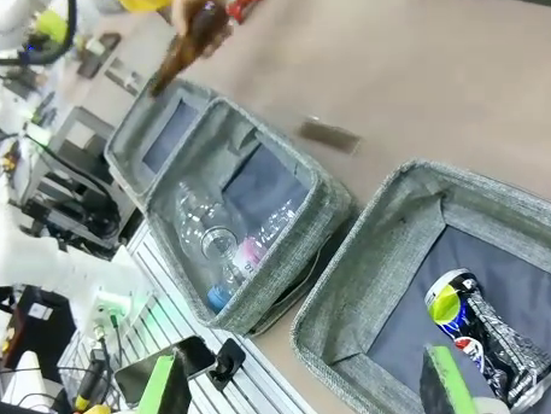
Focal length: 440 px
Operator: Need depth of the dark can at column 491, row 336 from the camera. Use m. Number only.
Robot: 0.310
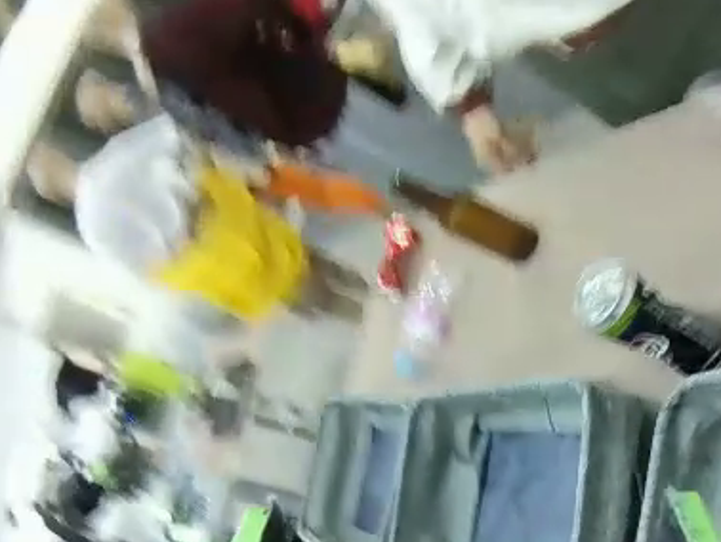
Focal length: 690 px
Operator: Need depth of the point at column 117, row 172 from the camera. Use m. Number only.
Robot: 2.443
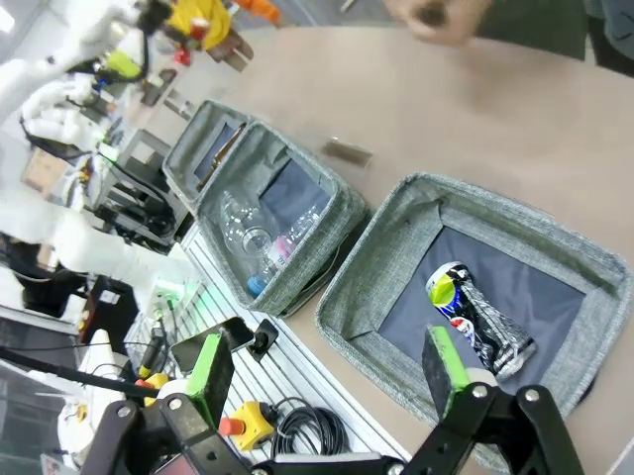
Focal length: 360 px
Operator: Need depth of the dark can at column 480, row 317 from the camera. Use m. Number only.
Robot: 0.323
